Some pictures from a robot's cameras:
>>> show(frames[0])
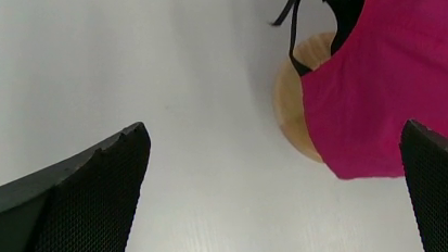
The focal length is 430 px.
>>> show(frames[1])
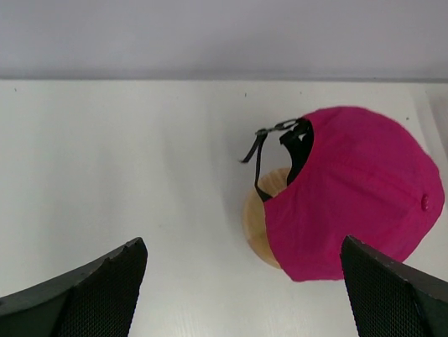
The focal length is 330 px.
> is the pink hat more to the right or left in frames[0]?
right
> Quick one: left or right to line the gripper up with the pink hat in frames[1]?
right
